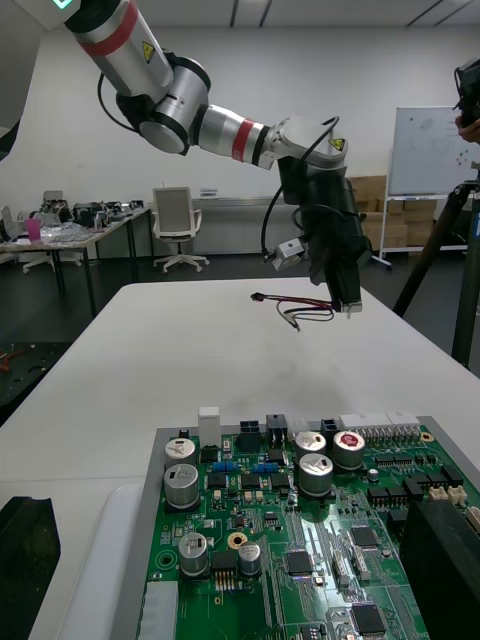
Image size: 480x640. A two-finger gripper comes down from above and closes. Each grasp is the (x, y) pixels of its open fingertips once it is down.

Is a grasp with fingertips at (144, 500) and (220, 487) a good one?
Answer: Yes

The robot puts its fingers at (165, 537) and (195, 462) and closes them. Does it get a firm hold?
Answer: No

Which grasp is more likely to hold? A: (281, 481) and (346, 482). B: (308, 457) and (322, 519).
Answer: A

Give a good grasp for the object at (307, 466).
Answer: [[258, 469], [370, 487]]

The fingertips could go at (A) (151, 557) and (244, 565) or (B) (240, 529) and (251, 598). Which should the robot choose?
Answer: B

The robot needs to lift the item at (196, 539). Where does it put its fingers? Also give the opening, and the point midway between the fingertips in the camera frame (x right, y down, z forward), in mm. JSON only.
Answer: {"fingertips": [[131, 560], [308, 559]], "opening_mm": 78, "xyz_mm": [-6, 105, 171]}

